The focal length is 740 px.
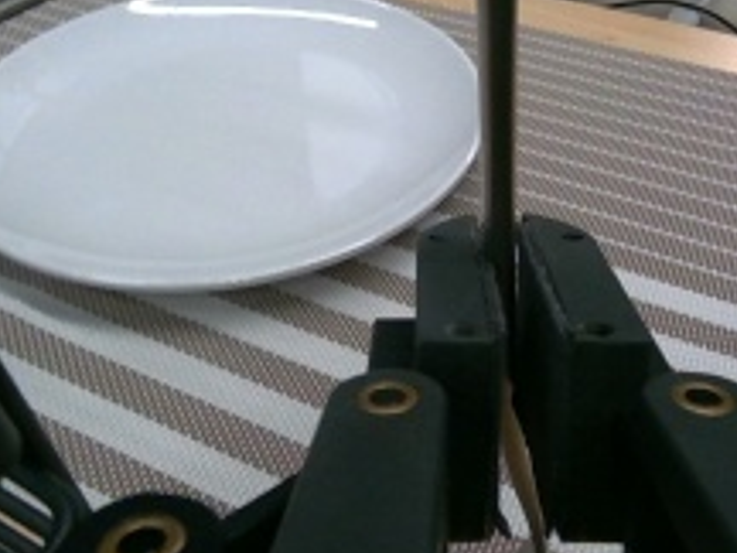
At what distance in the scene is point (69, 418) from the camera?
215 millimetres

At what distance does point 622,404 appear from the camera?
74 mm

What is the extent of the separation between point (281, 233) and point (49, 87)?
137 mm

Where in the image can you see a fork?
(493,35)

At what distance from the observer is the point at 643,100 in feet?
1.025

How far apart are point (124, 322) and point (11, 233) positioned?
0.047 metres

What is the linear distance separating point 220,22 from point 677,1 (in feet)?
5.016

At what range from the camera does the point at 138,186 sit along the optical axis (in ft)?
0.913

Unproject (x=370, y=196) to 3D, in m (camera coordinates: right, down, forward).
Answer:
(0.001, -0.029, 0.269)

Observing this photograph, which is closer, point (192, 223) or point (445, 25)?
point (192, 223)

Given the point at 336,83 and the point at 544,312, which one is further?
the point at 336,83

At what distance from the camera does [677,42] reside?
34.7 centimetres

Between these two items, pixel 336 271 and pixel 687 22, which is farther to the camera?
pixel 687 22

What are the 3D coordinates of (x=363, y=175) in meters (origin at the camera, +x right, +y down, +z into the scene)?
(-0.001, -0.038, 0.279)

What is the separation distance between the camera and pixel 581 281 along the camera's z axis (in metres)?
0.084

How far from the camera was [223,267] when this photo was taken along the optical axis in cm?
22.8

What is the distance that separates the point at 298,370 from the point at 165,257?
0.064 meters

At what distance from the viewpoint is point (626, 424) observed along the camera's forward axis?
0.074 metres
